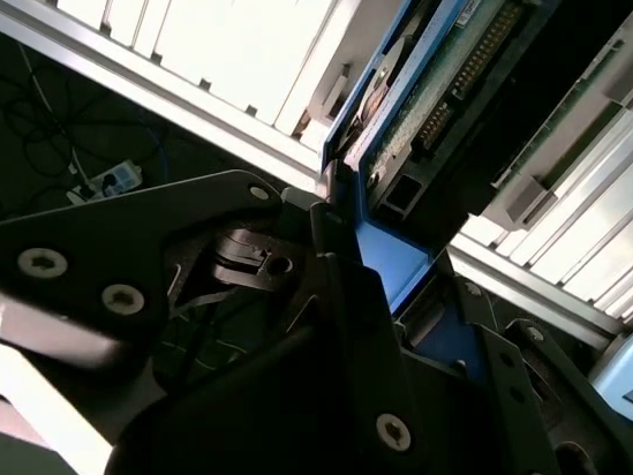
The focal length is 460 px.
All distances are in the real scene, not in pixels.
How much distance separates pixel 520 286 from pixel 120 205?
0.413m

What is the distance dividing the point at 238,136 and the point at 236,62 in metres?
0.057

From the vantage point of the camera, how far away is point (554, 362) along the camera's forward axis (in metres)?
0.110

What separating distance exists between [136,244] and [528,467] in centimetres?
7.5

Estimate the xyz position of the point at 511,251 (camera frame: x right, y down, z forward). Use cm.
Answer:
(17.7, 1.3, 40.5)

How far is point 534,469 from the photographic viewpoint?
0.070 m

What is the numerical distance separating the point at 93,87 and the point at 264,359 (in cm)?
131.1

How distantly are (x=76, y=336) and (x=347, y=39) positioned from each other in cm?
31.1

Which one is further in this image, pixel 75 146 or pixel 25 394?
pixel 75 146

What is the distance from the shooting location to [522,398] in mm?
85

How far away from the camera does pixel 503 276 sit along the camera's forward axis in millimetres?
420

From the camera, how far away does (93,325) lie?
6.4 cm

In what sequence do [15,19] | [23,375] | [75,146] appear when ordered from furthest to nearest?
[75,146] > [15,19] > [23,375]

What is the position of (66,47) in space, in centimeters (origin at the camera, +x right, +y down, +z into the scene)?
(-18.7, -14.2, 34.7)

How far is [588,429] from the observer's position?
0.314 feet

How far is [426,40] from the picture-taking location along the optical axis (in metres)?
0.147

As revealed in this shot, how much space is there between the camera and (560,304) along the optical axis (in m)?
0.430

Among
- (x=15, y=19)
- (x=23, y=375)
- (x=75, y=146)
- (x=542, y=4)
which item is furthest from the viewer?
(x=75, y=146)

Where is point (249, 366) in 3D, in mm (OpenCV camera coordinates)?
(-11, 21, 74)

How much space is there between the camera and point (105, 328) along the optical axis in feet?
0.213

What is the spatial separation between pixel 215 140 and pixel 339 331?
323 mm

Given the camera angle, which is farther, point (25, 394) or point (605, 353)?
point (605, 353)

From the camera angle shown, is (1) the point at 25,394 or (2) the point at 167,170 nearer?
(1) the point at 25,394
